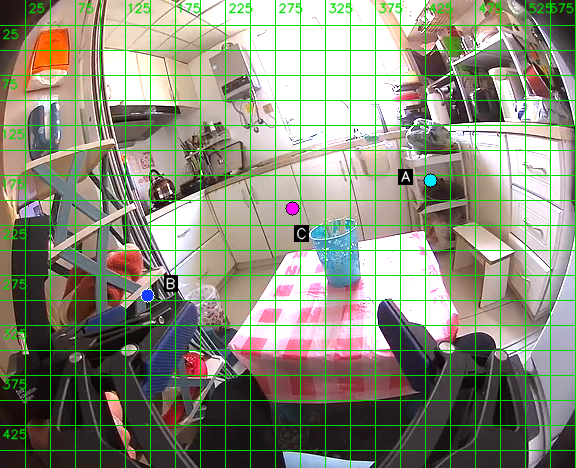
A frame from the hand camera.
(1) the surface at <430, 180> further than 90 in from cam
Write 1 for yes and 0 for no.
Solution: 0
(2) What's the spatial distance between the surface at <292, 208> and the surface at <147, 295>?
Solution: Around 47.7 in.
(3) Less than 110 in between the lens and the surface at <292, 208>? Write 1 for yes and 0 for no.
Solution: 1
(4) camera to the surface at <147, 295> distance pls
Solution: Approximately 21.0 in.
